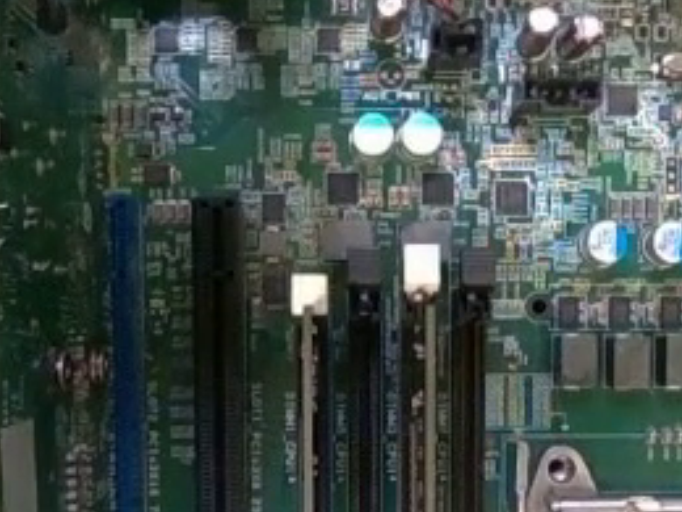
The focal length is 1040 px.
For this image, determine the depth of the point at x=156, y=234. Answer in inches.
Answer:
8.2 in
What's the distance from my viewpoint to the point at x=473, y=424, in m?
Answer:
0.201 m
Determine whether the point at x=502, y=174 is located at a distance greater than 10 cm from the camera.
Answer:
Yes
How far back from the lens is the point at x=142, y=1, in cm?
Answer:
21.2 cm
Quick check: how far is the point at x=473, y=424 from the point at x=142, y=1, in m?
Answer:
0.105 m
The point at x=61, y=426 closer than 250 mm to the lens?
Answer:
Yes
